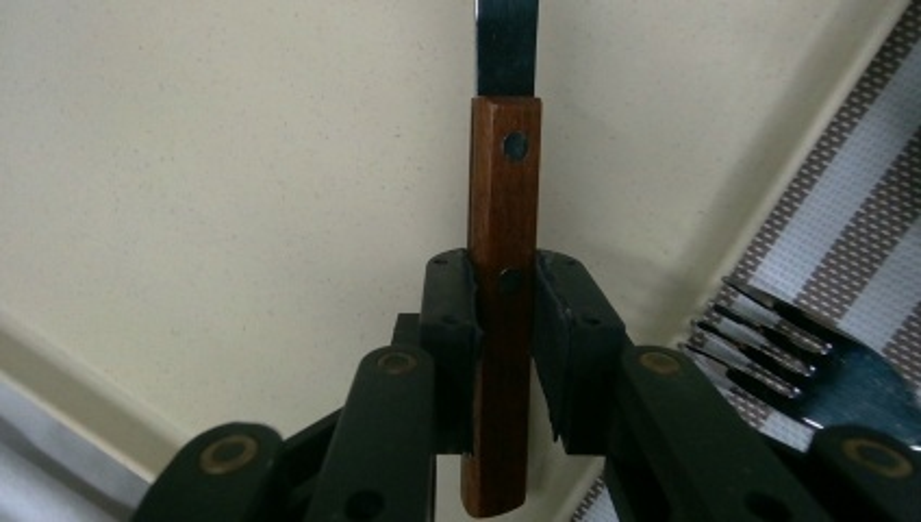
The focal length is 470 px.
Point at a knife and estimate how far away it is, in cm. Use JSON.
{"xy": [500, 327], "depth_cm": 9.1}
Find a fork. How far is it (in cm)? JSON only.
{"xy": [802, 349], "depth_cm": 11.3}
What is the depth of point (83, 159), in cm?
14.2
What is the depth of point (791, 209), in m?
0.111
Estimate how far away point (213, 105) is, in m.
0.133
